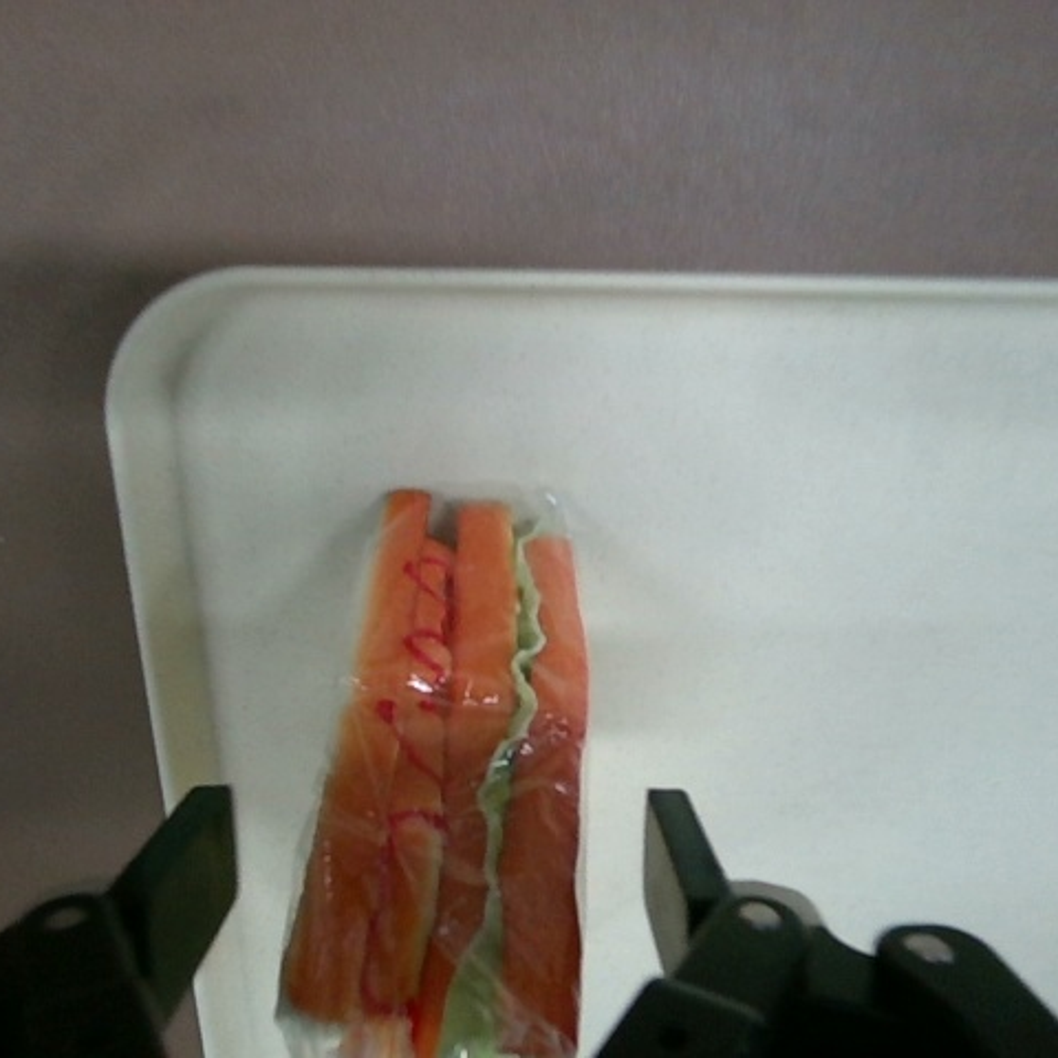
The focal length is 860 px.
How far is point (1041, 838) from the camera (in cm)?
24.8
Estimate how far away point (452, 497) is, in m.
0.204
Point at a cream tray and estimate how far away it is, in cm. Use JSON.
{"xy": [856, 554], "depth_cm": 21.4}
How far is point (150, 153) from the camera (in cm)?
17.8
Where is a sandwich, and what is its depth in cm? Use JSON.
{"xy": [446, 770], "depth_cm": 14.6}
